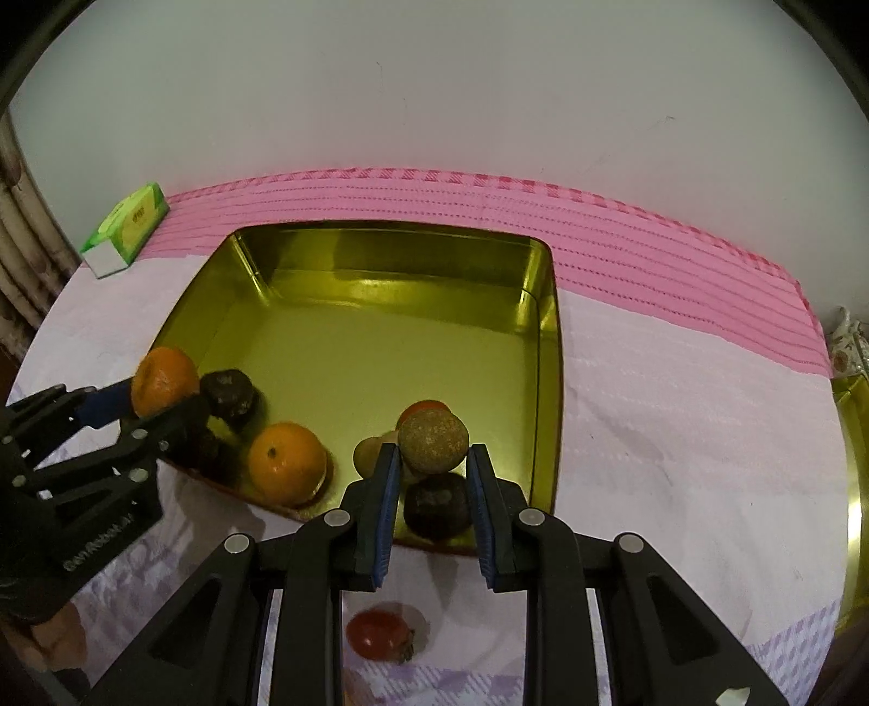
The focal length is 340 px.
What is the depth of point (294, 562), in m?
0.060
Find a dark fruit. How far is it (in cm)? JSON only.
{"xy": [435, 503], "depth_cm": 13.2}
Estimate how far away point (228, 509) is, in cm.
15.5
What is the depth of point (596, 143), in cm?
24.7
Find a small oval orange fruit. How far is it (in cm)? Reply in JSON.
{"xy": [288, 456], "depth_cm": 14.0}
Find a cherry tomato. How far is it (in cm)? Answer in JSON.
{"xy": [378, 636], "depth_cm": 10.6}
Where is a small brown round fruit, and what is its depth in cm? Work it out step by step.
Pixel: (433, 437)
Edges: (398, 441), (468, 441)
Span in the image = 468 - 398 = 70 px
Physical span ≈ 2.4 cm
Depth = focal length × physical span / span in the image = 340 × 2.4 / 70 = 11.7 cm
